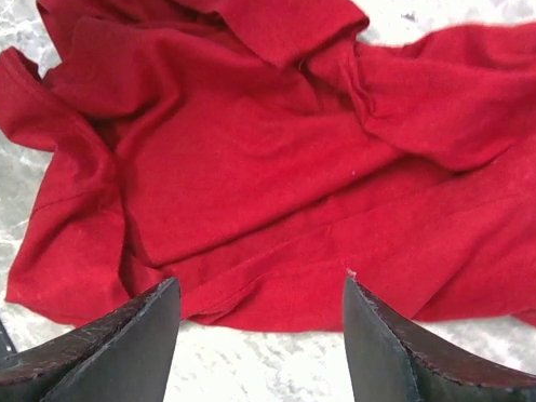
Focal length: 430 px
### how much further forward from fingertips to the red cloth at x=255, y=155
18 centimetres ahead.

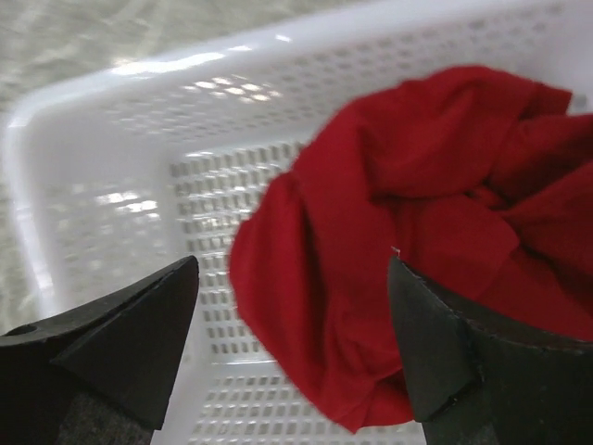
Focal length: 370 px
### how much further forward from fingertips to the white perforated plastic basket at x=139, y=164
12 centimetres ahead.

